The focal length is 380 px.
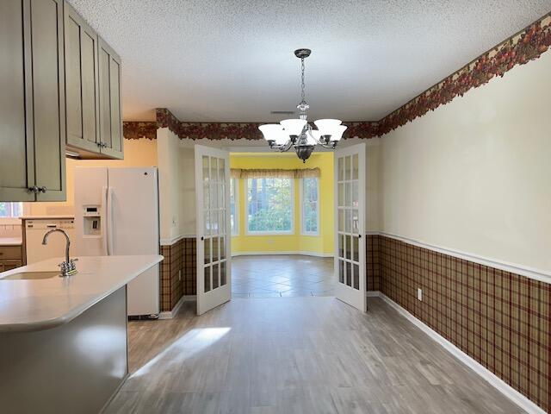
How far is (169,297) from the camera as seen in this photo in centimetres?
443

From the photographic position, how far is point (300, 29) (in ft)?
7.65

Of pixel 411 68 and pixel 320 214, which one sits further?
pixel 320 214

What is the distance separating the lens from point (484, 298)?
2.86 metres

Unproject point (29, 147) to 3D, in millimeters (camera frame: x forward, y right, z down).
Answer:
(1650, -1061, -258)

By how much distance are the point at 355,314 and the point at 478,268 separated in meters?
1.82

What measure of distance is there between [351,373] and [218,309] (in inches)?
86.0

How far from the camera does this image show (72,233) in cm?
471

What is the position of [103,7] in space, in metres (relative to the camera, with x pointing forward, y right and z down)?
(2.05, -0.92, -1.07)

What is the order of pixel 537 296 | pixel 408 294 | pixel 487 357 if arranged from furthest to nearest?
1. pixel 408 294
2. pixel 487 357
3. pixel 537 296

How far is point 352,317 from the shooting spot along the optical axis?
14.2 feet

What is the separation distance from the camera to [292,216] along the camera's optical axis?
9.27m

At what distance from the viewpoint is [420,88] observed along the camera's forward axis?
3.65m

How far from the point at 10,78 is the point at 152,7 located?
0.86 m

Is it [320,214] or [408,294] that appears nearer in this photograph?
[408,294]

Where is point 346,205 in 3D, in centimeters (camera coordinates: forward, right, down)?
(486, 90, -2)

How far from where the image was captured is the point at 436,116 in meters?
3.55

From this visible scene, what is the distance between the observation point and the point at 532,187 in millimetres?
2336

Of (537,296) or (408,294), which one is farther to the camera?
(408,294)

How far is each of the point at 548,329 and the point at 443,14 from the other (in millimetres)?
1912

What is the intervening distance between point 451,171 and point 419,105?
942 mm

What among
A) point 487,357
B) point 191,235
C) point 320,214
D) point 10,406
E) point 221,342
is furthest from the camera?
point 320,214

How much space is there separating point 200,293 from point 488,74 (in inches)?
141
